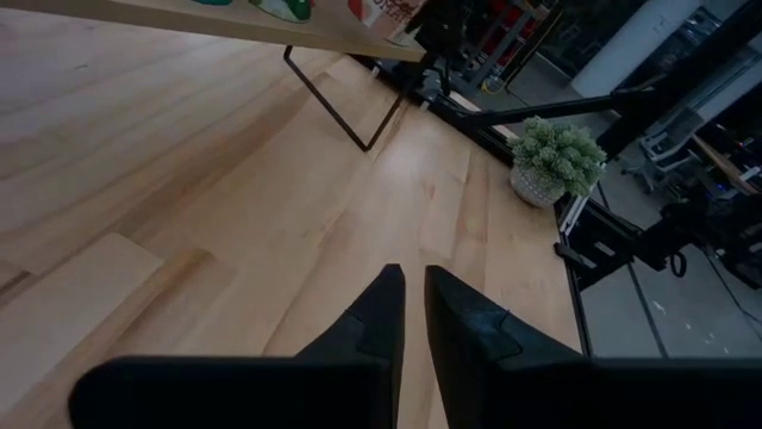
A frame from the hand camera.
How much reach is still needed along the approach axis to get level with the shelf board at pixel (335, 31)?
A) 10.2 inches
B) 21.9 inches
A

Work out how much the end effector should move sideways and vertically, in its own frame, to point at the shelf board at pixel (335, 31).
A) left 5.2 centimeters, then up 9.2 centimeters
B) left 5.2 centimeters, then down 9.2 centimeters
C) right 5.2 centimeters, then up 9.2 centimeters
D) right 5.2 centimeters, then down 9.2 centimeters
A

